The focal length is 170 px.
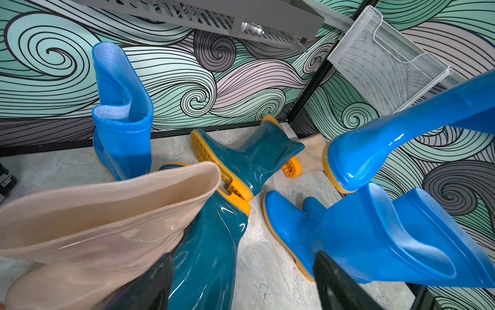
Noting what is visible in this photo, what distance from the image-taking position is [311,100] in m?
0.768

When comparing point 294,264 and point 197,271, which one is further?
point 294,264

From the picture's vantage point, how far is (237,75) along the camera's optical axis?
543mm

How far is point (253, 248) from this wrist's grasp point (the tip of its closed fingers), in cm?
38.3

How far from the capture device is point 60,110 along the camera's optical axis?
1.251ft

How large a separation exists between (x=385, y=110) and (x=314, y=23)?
0.340 meters

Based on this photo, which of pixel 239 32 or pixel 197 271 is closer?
pixel 239 32

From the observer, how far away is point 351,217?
0.302 metres

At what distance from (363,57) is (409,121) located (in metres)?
0.394

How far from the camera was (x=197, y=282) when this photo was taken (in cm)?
30.2

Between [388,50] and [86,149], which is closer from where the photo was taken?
[86,149]

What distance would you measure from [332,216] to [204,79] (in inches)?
18.09

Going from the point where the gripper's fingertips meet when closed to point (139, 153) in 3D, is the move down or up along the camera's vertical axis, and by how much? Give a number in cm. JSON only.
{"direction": "up", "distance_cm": 5.6}

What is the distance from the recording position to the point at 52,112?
376mm

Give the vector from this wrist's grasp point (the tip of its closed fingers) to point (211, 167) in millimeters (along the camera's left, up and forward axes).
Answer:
(39, 40, 105)

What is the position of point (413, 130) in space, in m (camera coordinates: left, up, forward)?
(-0.226, 0.035, 0.233)

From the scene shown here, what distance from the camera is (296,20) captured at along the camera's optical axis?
0.998ft

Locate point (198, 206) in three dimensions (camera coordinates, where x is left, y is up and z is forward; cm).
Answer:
(5.2, -5.1, 19.8)

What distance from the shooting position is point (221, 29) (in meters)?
0.257

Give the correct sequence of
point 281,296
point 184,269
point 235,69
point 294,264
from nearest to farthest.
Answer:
point 184,269 → point 281,296 → point 294,264 → point 235,69

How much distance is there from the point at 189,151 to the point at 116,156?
0.971ft

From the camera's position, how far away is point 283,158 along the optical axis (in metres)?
0.536

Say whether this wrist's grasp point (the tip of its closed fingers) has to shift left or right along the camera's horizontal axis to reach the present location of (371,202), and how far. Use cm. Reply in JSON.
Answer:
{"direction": "right", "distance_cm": 19.6}

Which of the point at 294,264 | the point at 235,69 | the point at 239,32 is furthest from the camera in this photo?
the point at 235,69

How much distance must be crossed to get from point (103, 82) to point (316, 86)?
722 mm

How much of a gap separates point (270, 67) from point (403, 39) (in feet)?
1.166

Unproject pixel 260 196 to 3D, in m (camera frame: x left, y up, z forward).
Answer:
(-0.050, -0.110, 0.534)
